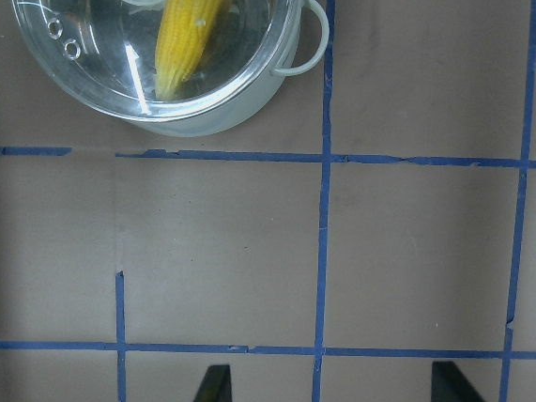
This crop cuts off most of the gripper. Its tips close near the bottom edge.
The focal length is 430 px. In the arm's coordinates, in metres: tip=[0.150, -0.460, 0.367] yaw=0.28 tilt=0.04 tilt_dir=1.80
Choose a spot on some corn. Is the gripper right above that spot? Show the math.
Corn: at (188, 37)
Where the gripper would land: (308, 255)
Error right in the picture ≈ -0.112 m
Error up in the picture ≈ 0.223 m
Picture right, in the arm's axes = (cos(yaw), sin(yaw)) = (cos(0.28), sin(0.28)) = (0.961, 0.276)
Picture up, in the arm's axes = (-sin(yaw), cos(yaw)) = (-0.276, 0.961)
Move = error right × picture right + error up × picture up = -0.112 × (0.961, 0.276) + 0.223 × (-0.276, 0.961) = (-0.169, 0.183) m
Target = tip + move = (0.150, -0.460) + (-0.169, 0.183) = (-0.019, -0.277) m
Length of the move = √((-0.169)² + 0.183²) = 0.249 m
Lined up (within 0.02 m)? 0.249 ≥ 0.02, so no
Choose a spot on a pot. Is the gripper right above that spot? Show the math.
Pot: at (268, 92)
Where the gripper would land: (308, 255)
Error right in the picture ≈ -0.039 m
Error up in the picture ≈ 0.177 m
Picture right, in the arm's axes = (cos(yaw), sin(yaw)) = (cos(0.28), sin(0.28)) = (0.961, 0.276)
Picture up, in the arm's axes = (-sin(yaw), cos(yaw)) = (-0.276, 0.961)
Move = error right × picture right + error up × picture up = -0.039 × (0.961, 0.276) + 0.177 × (-0.276, 0.961) = (-0.086, 0.159) m
Target = tip + move = (0.150, -0.460) + (-0.086, 0.159) = (0.064, -0.301) m
Length of the move = √((-0.086)² + 0.159²) = 0.181 m
Lined up (within 0.02 m)? 0.181 ≥ 0.02, so no
